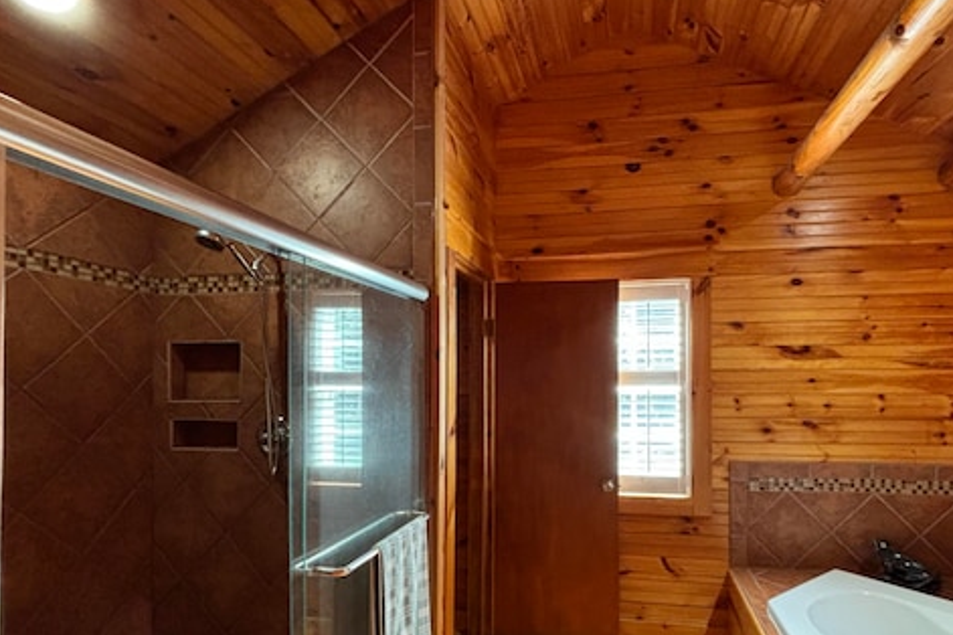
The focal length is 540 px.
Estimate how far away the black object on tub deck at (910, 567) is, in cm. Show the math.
Edge pixels: (874, 546), (940, 588)
Physical size ≈ 34.9 cm
Size in the image = √((940 - 874)² + (588 - 546)²) = 78 px
Distance = focal length × physical size / size in the image = 540 × 34.9 / 78 = 241.6 cm
